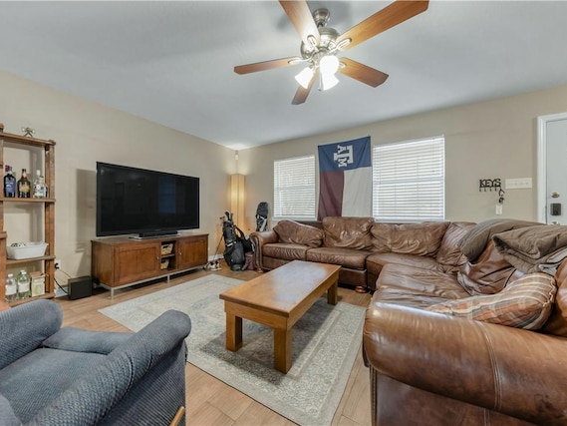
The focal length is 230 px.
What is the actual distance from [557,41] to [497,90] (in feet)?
2.70

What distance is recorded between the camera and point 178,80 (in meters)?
2.38

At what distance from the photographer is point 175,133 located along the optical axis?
3.83 m

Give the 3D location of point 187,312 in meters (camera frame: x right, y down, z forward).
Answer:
(-0.92, 0.95, 2.15)

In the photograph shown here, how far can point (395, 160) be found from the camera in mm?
3641

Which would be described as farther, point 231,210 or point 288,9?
point 231,210

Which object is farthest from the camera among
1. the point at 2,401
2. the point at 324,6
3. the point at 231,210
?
the point at 231,210

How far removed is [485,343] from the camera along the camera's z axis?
2.43 feet

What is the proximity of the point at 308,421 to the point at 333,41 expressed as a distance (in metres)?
2.27

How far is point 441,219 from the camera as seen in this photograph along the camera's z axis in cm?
337

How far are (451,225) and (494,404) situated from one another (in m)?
2.71

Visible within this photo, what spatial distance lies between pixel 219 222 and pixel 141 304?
249 centimetres

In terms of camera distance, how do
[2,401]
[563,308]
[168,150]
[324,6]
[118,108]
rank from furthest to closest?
[168,150], [118,108], [324,6], [563,308], [2,401]

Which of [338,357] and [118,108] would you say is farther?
[118,108]

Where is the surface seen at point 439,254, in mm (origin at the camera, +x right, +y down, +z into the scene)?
(1809, 491, 2813)

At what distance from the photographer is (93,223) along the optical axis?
2.87 meters

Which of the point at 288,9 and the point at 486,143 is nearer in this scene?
the point at 288,9

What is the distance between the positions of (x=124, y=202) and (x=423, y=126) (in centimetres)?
421

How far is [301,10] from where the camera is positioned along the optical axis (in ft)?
4.28

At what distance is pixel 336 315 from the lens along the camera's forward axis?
220 cm

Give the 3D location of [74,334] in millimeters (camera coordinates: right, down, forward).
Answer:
(-939, 543, 975)

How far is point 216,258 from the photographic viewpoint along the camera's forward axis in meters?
4.46

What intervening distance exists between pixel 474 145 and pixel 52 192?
5.03 metres
